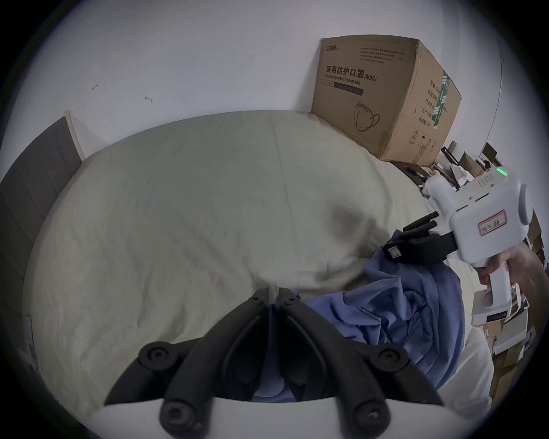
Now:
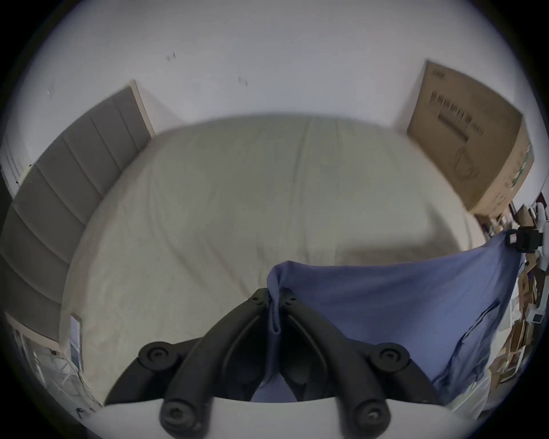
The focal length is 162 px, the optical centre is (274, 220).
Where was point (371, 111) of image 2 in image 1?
[267, 98]
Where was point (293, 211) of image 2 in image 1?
[151, 184]
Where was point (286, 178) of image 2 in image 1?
[157, 164]
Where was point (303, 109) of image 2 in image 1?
[201, 111]
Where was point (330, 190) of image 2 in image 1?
[188, 163]
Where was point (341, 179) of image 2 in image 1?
[204, 153]
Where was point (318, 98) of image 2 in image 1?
[213, 98]
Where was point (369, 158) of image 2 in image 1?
[245, 133]
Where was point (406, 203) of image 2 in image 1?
[273, 156]
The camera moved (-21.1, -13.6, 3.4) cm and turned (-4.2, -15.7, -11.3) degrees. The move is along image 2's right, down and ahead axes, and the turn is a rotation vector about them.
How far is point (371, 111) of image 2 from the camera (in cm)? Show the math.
In image 1: (267, 98)
Lens distortion: too large to triangulate
Depth ≈ 62.2 cm
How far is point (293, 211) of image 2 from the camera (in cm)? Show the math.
In image 1: (151, 184)
Lens distortion: too large to triangulate
Depth ≈ 32.7 cm
